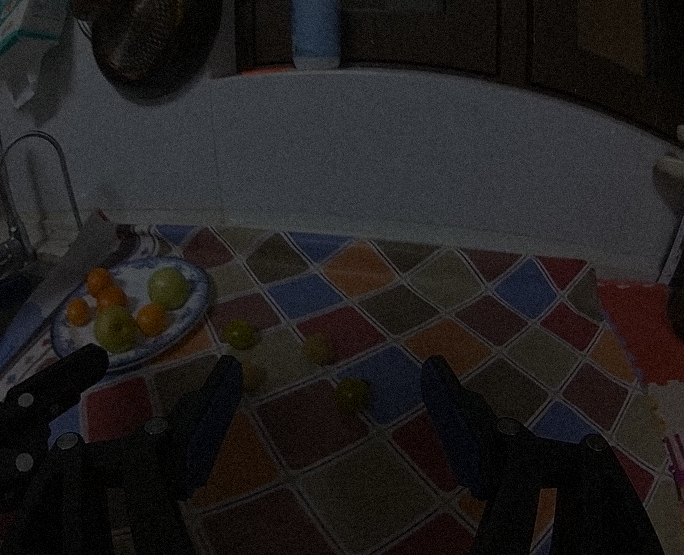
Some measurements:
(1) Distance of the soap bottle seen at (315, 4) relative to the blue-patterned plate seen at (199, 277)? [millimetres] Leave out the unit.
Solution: 358
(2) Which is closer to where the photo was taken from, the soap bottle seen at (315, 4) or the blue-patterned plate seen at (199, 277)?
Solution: soap bottle
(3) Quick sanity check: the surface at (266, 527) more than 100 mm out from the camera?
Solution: yep
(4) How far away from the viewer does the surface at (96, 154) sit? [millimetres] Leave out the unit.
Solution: 411
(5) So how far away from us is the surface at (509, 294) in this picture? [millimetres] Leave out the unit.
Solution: 371
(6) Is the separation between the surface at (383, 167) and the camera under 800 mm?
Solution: yep
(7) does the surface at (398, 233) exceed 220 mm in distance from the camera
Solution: yep
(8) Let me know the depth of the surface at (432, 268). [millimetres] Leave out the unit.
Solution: 388
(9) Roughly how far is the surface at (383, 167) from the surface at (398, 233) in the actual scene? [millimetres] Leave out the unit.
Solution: 86
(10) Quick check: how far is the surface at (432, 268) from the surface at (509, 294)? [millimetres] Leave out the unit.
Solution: 105
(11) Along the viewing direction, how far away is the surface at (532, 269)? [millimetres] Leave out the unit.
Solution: 370
